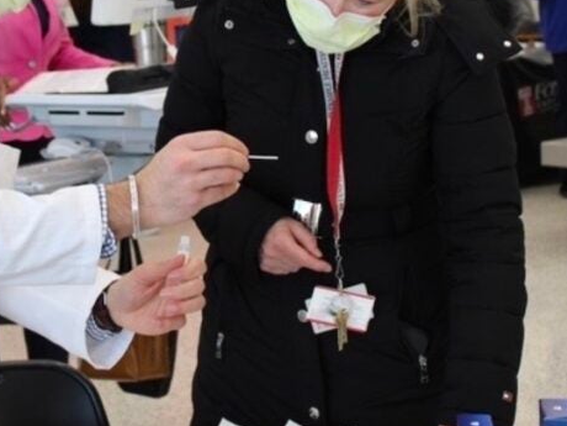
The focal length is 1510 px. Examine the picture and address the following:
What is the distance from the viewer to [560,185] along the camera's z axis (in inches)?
351

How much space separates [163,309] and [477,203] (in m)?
0.53

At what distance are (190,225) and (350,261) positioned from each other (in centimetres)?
560

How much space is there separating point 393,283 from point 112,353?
0.47m

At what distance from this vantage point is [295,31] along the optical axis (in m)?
2.40

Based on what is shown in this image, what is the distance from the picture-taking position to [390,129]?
7.83 feet

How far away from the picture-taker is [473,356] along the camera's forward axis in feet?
7.56

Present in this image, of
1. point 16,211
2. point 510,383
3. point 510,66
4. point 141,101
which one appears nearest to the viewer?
point 16,211

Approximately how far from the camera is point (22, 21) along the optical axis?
4500 millimetres

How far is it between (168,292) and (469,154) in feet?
1.76

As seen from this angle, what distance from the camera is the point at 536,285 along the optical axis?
21.2 feet

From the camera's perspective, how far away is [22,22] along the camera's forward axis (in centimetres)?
450

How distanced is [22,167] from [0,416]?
1216 mm

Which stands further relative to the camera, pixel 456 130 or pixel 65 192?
pixel 456 130

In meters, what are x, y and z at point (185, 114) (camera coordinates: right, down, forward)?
(-0.17, -0.17, 2.55)

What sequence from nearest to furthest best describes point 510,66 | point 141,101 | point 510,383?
point 510,383
point 141,101
point 510,66

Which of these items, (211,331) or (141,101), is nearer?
(211,331)

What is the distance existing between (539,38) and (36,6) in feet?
19.5

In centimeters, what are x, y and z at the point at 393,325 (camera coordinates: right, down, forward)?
(18, 18, 244)

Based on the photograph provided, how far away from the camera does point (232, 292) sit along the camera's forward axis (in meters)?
2.55

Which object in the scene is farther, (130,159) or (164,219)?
(130,159)

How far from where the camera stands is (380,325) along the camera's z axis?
2436 millimetres

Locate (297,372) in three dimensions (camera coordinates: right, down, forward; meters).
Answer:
(0.02, 0.26, 2.46)
